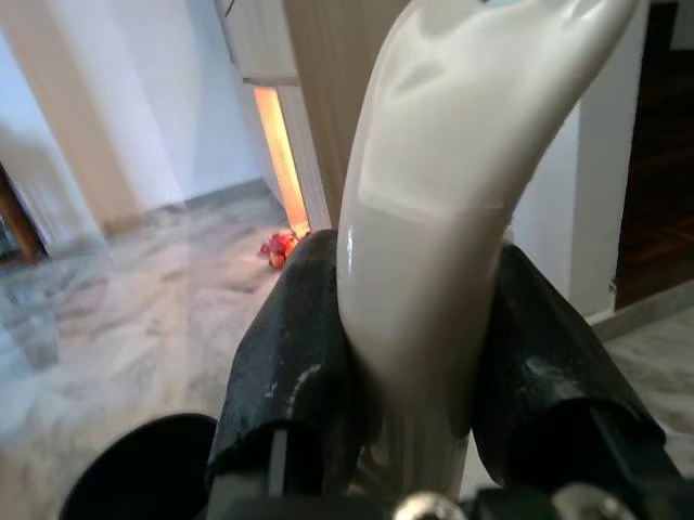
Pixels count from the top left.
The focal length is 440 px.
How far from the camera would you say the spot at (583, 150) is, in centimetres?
Maybe 89.0 centimetres.
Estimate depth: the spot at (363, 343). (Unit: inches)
About 2.5 inches from the camera.
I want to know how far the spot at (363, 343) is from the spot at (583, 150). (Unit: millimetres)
Roughly 979 millimetres.
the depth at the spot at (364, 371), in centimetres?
About 6.6 centimetres.
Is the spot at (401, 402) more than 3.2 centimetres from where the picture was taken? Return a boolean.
true
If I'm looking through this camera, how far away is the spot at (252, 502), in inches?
It's 3.9 inches away.
